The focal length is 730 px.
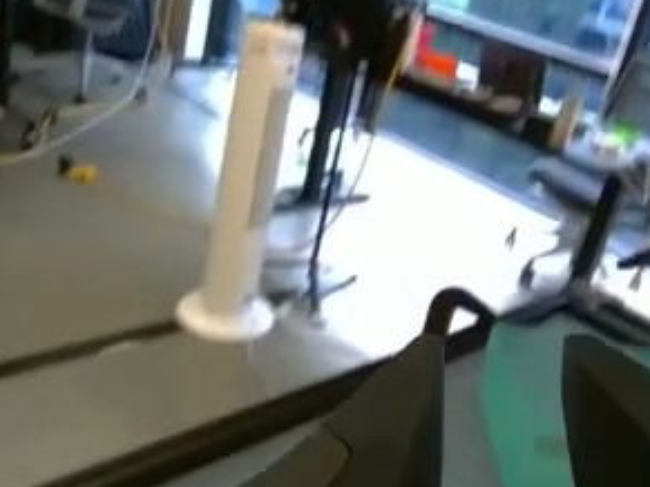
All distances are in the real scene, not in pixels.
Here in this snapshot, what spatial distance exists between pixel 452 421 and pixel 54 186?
8.673 ft

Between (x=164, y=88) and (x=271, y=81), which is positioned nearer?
(x=271, y=81)

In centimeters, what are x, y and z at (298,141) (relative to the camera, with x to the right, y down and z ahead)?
(-12.6, -53.0, 382.8)

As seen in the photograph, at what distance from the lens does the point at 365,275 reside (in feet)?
9.055

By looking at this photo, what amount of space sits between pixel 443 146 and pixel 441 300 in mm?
3383

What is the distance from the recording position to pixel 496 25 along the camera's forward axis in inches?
150.42

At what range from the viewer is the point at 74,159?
10.699ft

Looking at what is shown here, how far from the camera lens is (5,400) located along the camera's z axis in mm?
1786

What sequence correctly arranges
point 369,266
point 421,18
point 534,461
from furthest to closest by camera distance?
point 369,266 > point 421,18 > point 534,461

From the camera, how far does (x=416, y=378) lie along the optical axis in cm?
8.7

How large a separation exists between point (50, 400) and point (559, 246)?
2213 millimetres

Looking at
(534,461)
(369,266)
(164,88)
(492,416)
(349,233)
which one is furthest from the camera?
(164,88)

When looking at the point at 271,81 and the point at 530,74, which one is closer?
the point at 271,81

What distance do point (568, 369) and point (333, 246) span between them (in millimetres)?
2846

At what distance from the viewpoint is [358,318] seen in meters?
2.443

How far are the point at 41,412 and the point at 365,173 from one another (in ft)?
7.773

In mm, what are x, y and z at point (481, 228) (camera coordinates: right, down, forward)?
(761, -70, 3438)

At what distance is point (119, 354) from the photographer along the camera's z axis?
6.646 ft

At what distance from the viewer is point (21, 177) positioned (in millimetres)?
2986

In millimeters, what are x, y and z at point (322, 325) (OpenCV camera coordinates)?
(1, 263, 2368)

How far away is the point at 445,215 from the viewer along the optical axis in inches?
138.06

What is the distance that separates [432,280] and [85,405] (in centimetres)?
143.3
